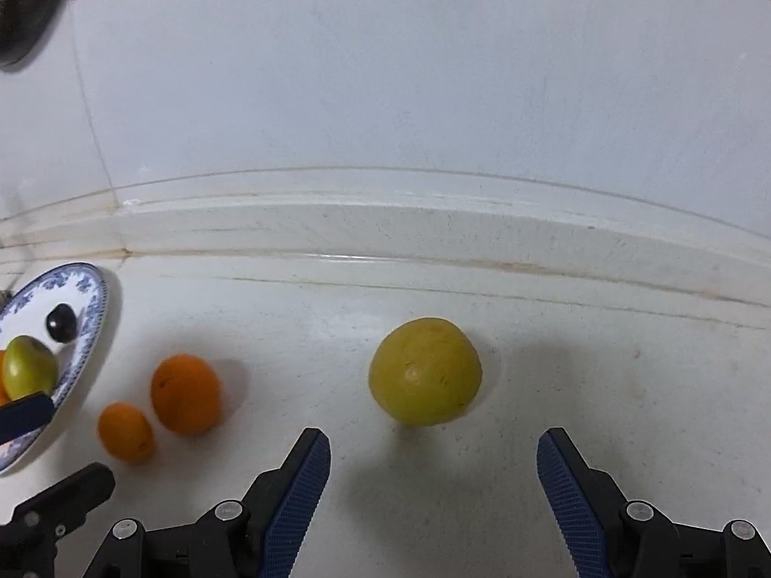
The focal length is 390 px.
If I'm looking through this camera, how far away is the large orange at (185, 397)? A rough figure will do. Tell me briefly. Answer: I'd say 15 centimeters.
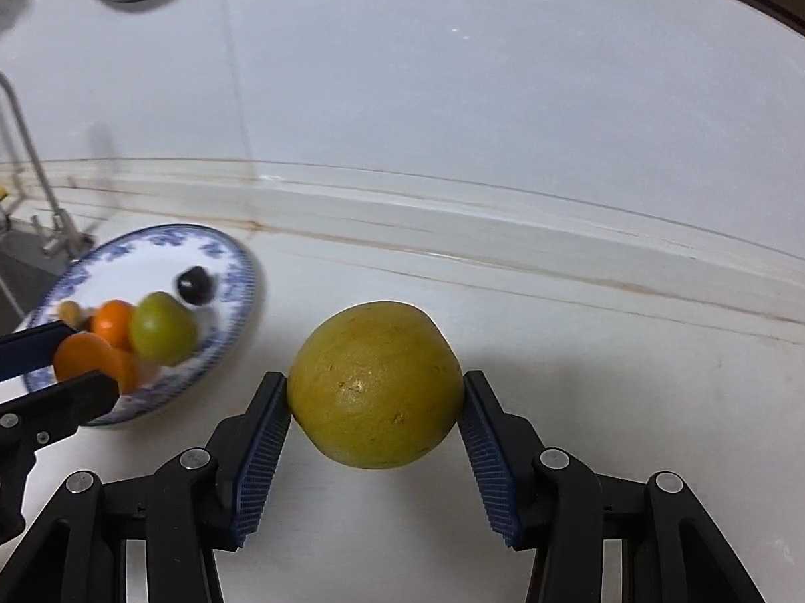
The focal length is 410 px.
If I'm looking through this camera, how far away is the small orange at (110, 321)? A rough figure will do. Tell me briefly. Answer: I'd say 24 centimeters.
